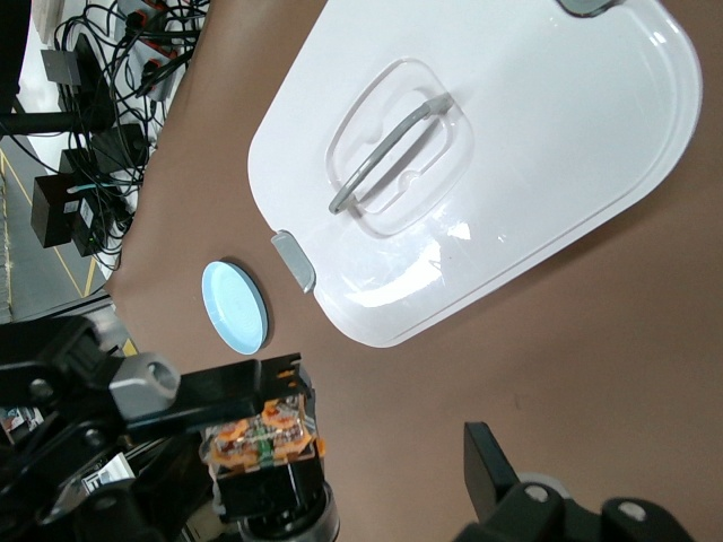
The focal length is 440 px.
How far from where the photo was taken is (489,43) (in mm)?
253

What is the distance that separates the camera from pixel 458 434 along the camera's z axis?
56.9 centimetres

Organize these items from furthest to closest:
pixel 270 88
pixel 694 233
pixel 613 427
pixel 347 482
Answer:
pixel 347 482 → pixel 270 88 → pixel 613 427 → pixel 694 233

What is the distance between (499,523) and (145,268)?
1.115 m

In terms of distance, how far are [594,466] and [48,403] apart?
0.495 meters

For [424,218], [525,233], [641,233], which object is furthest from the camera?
[641,233]

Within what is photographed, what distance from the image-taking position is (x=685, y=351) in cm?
37.3

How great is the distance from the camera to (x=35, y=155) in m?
1.216

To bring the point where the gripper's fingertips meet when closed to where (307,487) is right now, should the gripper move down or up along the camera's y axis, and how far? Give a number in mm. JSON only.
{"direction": "down", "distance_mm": 25}

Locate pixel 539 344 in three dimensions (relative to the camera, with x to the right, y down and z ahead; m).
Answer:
(0.184, 0.076, 0.457)

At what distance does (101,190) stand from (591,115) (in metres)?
1.071

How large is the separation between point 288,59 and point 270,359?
473 millimetres

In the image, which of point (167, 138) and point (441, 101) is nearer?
point (441, 101)

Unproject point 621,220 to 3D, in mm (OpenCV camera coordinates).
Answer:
(222, -45, 374)

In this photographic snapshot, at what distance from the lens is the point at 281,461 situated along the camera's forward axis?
0.167 meters

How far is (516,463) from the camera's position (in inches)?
20.57

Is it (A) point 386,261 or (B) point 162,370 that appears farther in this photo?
(A) point 386,261

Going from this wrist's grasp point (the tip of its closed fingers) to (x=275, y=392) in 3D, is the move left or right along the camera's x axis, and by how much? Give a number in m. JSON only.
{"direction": "left", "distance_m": 0.026}

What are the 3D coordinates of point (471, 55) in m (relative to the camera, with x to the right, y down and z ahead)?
(0.065, -0.131, 0.263)

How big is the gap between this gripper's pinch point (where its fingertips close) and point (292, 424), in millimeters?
18

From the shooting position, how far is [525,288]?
44.7 centimetres

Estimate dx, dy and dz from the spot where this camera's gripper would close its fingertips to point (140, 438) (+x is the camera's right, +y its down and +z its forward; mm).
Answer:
(-77, 6, 7)

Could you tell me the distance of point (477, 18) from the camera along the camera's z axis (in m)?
0.254

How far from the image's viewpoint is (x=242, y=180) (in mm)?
696

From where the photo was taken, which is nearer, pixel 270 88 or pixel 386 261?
pixel 386 261

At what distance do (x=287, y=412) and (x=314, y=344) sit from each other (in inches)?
21.29

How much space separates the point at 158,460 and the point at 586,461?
474 millimetres
